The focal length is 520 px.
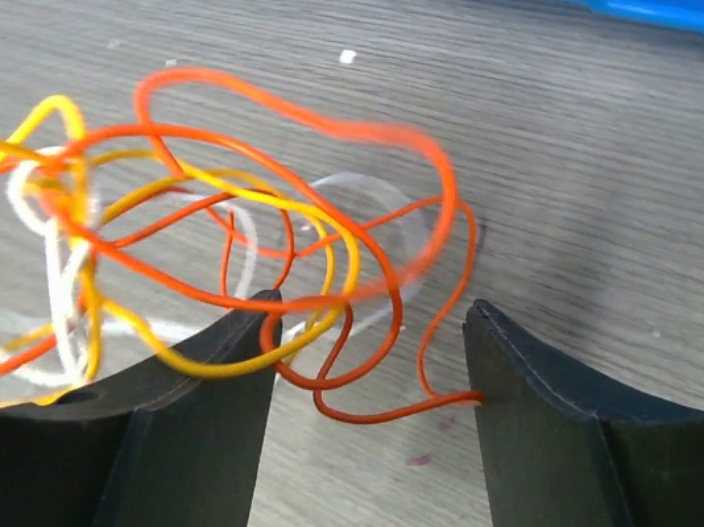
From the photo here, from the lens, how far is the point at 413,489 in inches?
6.61

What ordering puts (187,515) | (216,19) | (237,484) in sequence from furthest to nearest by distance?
(216,19)
(237,484)
(187,515)

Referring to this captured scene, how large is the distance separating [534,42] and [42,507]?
162mm

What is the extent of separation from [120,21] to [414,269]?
0.171 meters

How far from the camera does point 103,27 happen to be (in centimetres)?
22.9

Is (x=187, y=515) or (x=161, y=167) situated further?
(x=161, y=167)

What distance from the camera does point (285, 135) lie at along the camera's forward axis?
0.190m

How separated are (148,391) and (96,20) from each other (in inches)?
8.40

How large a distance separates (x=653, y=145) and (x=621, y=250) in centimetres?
3.1

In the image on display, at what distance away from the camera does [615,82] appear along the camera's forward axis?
0.145 meters

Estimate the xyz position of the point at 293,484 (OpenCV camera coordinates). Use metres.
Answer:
(-0.021, 0.078, 0.186)

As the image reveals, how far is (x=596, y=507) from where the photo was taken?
0.063 m

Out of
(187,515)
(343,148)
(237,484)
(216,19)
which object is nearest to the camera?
(187,515)

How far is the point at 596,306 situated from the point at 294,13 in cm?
14.6

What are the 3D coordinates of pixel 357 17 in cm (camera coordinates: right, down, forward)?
(0.2, -8.6, 17.8)

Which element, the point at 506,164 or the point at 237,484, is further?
the point at 506,164

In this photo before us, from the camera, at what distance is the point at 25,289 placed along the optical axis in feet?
0.804

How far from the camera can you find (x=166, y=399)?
0.252ft

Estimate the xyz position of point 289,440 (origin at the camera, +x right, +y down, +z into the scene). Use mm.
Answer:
(-22, 63, 187)

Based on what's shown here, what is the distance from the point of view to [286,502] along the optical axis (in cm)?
18.7

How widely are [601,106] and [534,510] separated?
0.115 metres

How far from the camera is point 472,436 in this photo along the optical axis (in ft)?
0.526

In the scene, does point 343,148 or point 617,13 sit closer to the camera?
point 617,13
